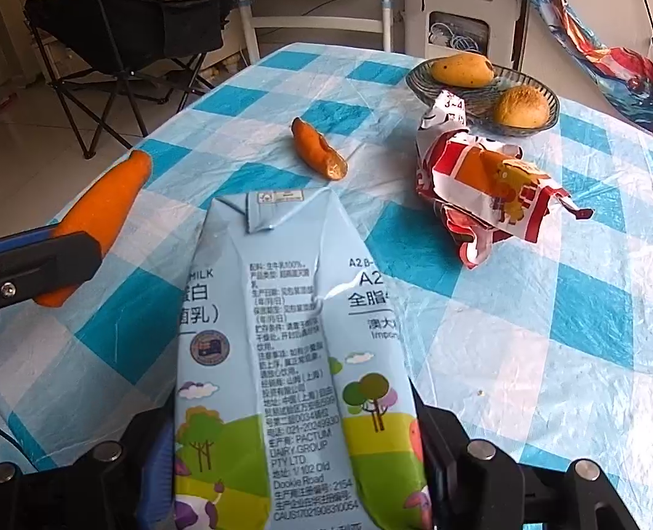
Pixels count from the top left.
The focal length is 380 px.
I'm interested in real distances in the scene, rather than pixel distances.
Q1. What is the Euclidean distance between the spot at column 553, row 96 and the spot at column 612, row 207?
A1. about 14.0 cm

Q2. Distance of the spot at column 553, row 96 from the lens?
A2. about 29.1 cm

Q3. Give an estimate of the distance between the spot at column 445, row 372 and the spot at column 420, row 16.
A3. about 118.9 cm

